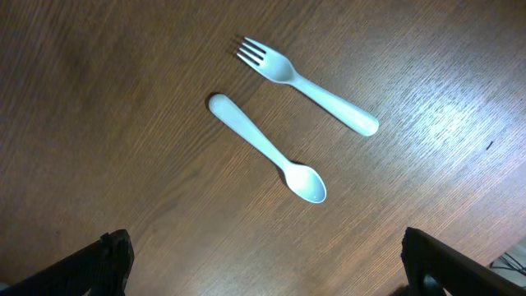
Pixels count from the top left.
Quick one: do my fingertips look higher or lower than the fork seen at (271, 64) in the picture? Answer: lower
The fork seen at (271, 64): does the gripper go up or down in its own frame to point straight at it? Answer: up
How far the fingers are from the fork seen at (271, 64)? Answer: 193 millimetres
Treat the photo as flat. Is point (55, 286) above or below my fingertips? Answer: below
